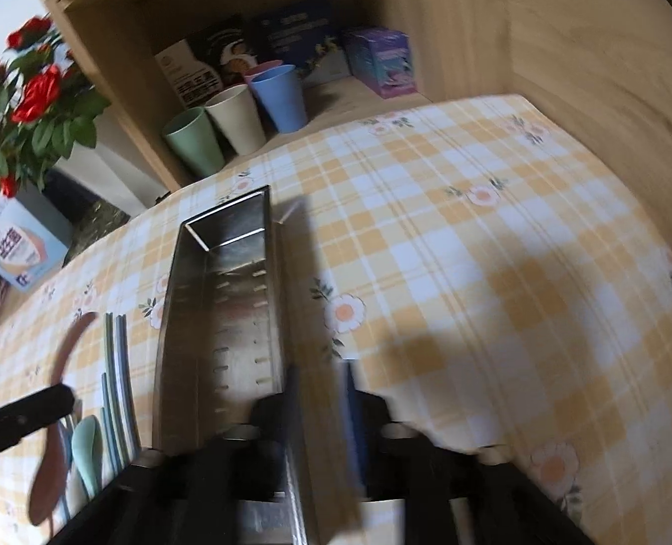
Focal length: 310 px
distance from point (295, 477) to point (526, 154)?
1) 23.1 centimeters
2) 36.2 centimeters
2)
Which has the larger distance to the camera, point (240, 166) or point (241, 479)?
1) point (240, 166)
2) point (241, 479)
1)
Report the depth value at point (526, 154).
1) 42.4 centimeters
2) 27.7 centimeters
2)
